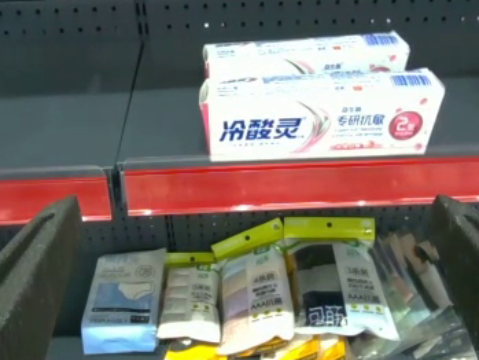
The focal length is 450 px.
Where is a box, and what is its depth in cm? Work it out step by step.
Position in the image: (339, 114)
Opposite edges: (204, 119), (438, 111)
Size in the image = sqrt((438 - 204)^2 + (119 - 111)^2) = 234 px
True size: about 18.2 cm
Distance = focal length * true size / size in the image = 450 * 18.2 / 234 = 35.0 cm
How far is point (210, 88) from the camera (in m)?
0.346
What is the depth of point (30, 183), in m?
0.373
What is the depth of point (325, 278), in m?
0.708
